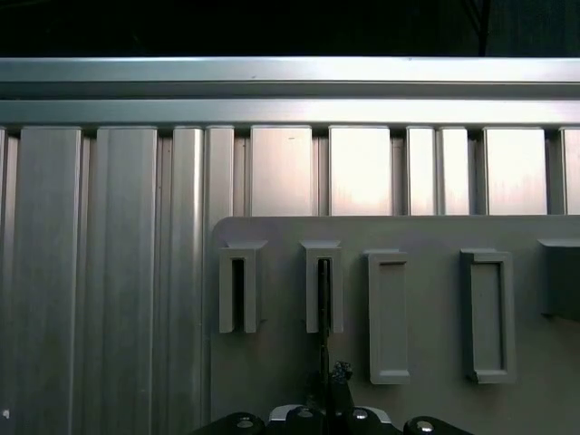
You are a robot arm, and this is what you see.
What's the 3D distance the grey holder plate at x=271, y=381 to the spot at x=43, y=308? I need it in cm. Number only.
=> 11.7
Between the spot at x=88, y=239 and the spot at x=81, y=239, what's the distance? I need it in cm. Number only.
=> 0.4
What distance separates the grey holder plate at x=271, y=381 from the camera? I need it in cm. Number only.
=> 17.0
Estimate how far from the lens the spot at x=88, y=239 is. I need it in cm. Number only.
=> 17.7
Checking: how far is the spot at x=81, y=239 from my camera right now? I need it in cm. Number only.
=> 17.7
